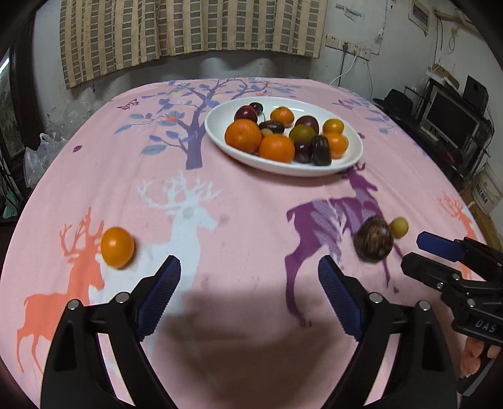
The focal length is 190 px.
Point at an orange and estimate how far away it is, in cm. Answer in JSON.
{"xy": [243, 135], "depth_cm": 21.6}
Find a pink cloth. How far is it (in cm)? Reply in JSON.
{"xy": [234, 340], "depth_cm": 12.2}
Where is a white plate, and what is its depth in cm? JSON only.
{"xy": [220, 117], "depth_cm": 30.7}
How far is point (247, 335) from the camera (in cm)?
12.6
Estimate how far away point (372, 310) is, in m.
0.061
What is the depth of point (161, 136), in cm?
29.6
